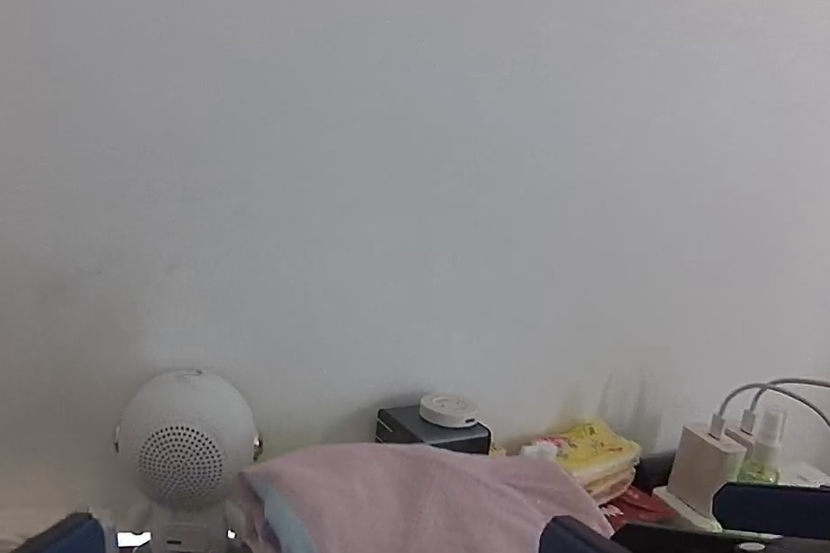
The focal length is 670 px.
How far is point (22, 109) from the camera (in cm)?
33.6
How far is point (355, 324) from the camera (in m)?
0.427
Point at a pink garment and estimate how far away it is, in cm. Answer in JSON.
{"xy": [411, 530], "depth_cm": 25.5}
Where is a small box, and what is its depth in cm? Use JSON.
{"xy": [401, 425], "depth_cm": 41.2}
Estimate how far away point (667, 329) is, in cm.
49.2
